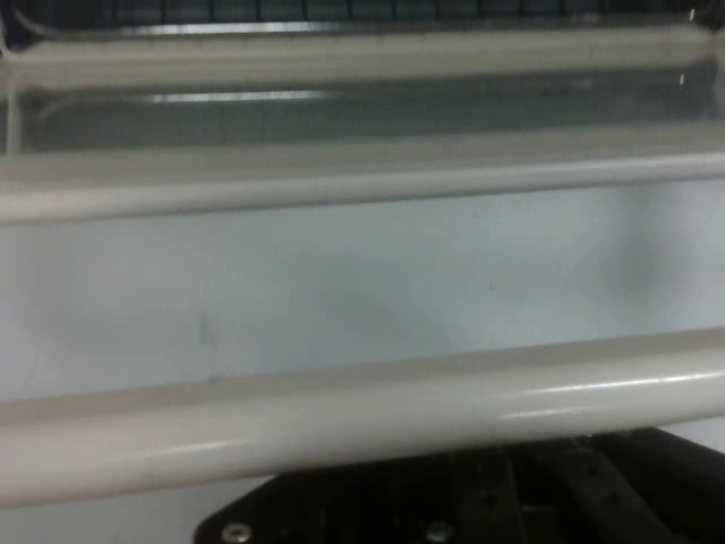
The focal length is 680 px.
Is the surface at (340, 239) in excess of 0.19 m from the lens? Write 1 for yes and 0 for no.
1
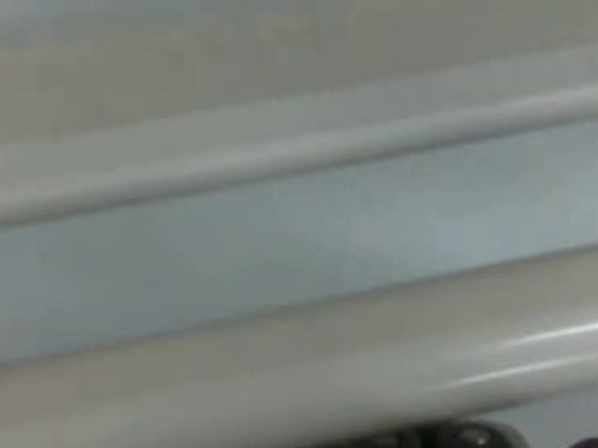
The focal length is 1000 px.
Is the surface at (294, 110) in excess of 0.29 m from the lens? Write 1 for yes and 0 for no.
0
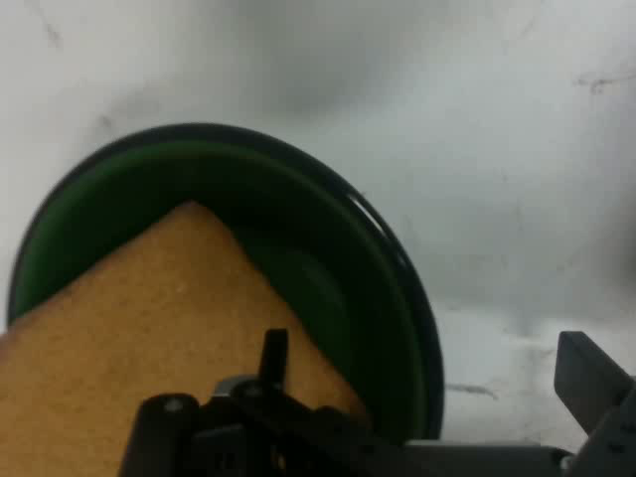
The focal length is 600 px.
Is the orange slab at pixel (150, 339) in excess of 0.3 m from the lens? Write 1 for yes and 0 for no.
0
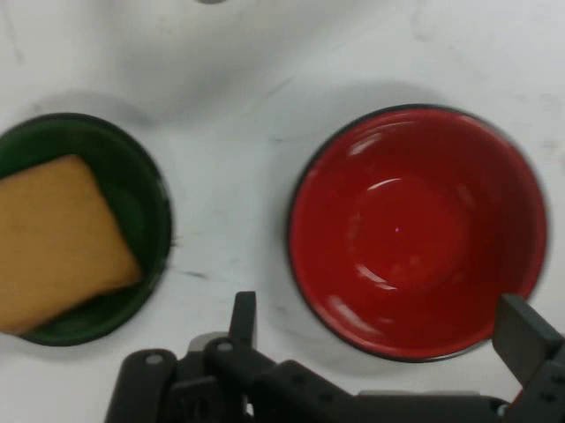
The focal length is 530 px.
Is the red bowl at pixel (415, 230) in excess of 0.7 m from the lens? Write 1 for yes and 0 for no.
0
